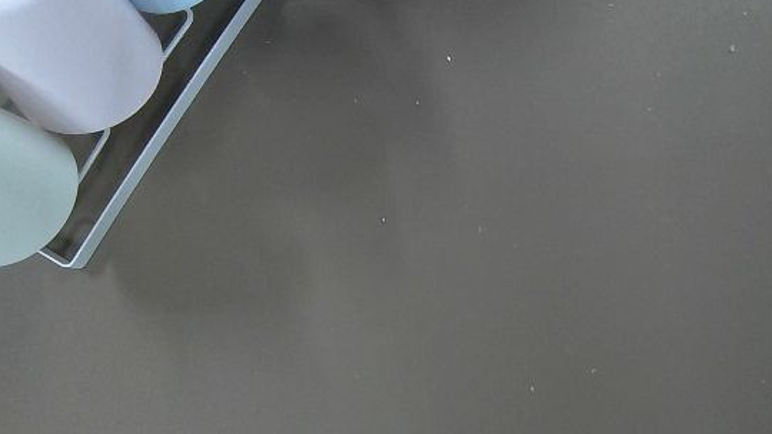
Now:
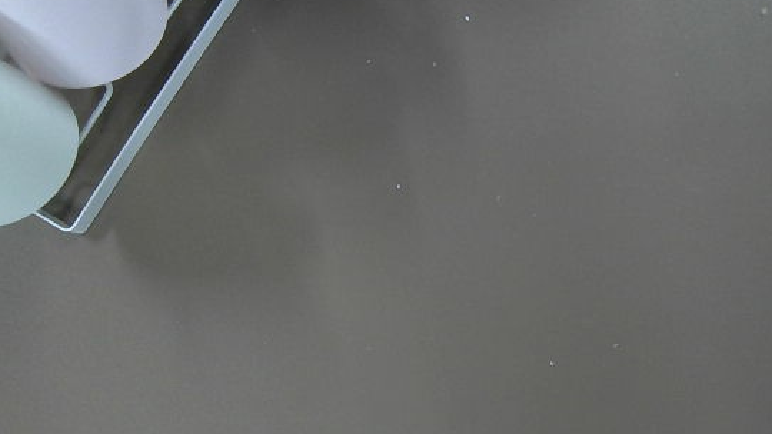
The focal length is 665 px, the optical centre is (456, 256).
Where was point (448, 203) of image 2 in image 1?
[432, 235]
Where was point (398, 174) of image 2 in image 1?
[384, 208]
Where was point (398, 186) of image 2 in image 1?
[384, 219]
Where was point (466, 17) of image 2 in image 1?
[448, 57]
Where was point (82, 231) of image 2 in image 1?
[81, 267]
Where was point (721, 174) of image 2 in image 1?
[694, 204]
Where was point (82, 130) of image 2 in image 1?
[81, 170]
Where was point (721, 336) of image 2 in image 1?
[696, 360]
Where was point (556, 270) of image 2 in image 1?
[537, 298]
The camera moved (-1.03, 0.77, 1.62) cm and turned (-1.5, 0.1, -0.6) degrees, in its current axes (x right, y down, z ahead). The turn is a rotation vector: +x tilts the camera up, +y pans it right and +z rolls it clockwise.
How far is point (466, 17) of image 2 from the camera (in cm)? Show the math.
In image 1: (448, 57)
Lens distortion: small
Corrected for the turn = (448, 57) rotated by (1.5, -0.1, 0.6) degrees = (449, 38)
Shift in y = 38 - 17 = 21 px
Pixels from centre = 38 - 256 = -218 px
Depth = (focal length * move down - pixels from centre * move ahead) / shift = (665 * 0.77 - (-218) * 1.62) / 21 = (512.05 - (-353.16)) / 21 = 865.21 / 21 = 41.2 cm
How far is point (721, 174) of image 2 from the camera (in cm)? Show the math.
In image 1: (694, 204)
Lens distortion: small
Corrected for the turn = (694, 204) rotated by (1.5, -0.1, 0.6) degrees = (694, 189)
Shift in x = 694 - 721 = -27 px
Pixels from centre = 694 - 456 = 238 px
Depth = (focal length * move right - pixels from centre * move ahead) / shift = (665 * (-1.03) - 238 * 1.62) / (-27) = (-684.95 - 385.56) / (-27) = -1070.51 / (-27) = 39.6 cm
